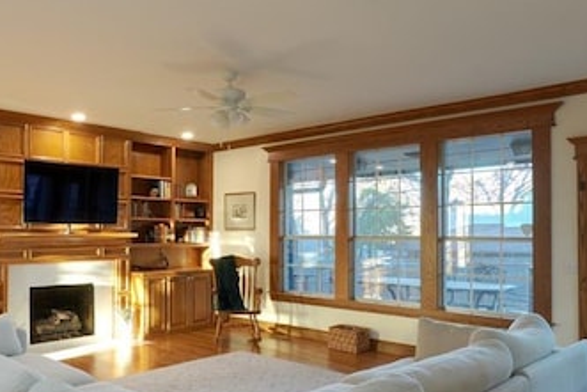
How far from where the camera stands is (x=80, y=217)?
5.81 metres

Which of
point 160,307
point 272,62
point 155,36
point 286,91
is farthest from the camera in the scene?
point 160,307

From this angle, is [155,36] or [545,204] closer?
[155,36]

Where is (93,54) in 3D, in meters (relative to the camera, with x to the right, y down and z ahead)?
(-1.46, -1.03, 3.79)

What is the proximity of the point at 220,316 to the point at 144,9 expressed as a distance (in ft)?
13.6

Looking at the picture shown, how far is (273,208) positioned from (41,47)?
400 cm

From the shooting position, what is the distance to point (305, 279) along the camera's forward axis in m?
6.96

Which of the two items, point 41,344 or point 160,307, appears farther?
point 160,307

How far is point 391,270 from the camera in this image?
20.4ft

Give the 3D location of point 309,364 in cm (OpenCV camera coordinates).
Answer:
(14, 168, 534)

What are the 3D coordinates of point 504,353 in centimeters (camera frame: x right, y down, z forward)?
(92, 71, 252)

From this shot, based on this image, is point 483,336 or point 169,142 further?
point 169,142

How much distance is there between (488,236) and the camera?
18.5ft

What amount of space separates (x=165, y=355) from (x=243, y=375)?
44.1 inches

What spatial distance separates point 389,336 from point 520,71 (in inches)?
117

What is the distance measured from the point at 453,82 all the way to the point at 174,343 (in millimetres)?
3999

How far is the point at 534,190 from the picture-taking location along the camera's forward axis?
5.31 metres

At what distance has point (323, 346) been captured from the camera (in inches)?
244

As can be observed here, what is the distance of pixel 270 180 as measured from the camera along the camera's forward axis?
7227mm

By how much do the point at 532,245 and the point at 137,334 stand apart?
4.35 m

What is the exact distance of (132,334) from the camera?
620cm

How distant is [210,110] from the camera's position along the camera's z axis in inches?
207

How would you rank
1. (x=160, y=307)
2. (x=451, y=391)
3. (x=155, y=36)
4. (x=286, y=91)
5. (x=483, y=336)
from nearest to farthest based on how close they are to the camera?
(x=451, y=391) → (x=483, y=336) → (x=155, y=36) → (x=286, y=91) → (x=160, y=307)
